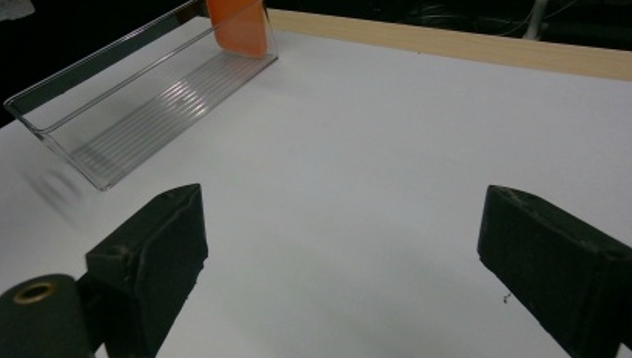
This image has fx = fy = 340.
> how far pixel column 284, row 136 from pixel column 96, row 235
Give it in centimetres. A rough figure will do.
Around 18 cm.
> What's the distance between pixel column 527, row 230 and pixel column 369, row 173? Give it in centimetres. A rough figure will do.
roughly 18 cm
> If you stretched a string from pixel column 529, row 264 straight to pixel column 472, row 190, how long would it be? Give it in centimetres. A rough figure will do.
About 17 cm, straight-line.
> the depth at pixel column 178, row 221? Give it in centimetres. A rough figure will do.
7 cm from the camera.
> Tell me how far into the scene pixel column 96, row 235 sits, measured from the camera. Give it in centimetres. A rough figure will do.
Pixel column 96, row 235 sits about 27 cm away.
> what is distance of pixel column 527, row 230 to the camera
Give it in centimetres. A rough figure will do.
About 8 cm from the camera.
